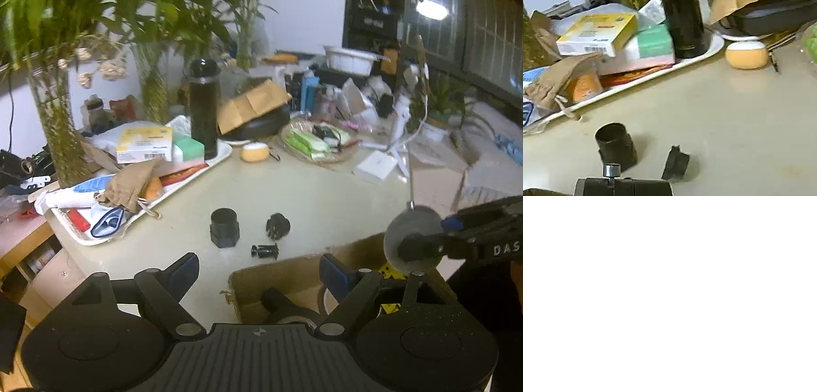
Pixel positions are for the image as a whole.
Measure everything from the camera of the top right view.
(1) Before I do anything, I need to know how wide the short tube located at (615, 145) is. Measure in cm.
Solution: 4.1
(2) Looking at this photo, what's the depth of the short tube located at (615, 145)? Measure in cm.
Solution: 39.4
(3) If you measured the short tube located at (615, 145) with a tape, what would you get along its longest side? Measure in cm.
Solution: 6.0
